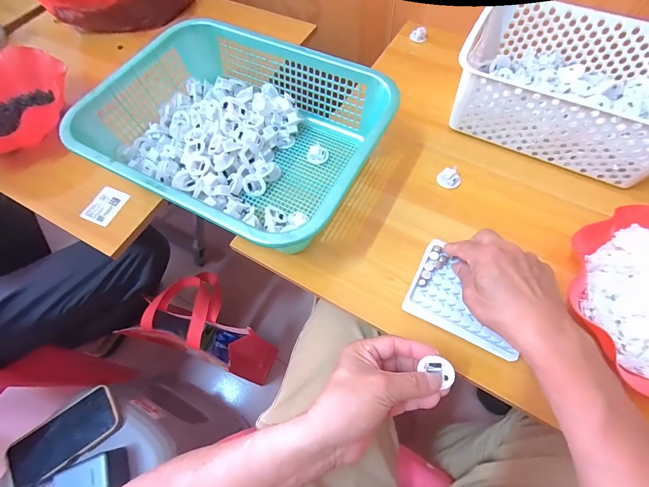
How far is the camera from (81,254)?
540mm

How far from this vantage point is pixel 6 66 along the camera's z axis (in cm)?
58.5

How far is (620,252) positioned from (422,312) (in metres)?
0.238

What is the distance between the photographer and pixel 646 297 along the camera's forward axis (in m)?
0.348

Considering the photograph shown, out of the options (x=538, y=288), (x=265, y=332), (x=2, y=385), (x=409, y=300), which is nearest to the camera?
(x=538, y=288)

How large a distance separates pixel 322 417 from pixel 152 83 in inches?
21.24

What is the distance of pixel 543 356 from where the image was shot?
260 mm

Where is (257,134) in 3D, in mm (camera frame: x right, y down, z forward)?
(-100, -162, 467)

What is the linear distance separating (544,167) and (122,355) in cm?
112.9

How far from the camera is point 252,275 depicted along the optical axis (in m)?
0.911

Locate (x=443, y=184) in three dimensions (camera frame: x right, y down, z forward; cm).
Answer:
(17.7, -8.8, 46.4)

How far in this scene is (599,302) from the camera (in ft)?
1.192

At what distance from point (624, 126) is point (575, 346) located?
29.7 cm

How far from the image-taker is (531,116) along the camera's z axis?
42.6 cm

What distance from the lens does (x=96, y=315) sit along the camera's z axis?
594 millimetres

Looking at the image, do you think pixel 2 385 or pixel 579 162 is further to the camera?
pixel 2 385

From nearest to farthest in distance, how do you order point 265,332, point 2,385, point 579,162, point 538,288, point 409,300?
point 538,288 < point 409,300 < point 579,162 < point 2,385 < point 265,332

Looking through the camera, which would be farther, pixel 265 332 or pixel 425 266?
pixel 265 332

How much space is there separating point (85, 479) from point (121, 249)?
1.099 ft

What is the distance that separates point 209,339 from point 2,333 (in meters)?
0.437

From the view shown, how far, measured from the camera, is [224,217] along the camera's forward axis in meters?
0.334

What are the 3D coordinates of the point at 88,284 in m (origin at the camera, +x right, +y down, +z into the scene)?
(-0.414, 0.072, 0.547)

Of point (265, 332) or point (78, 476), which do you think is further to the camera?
point (265, 332)
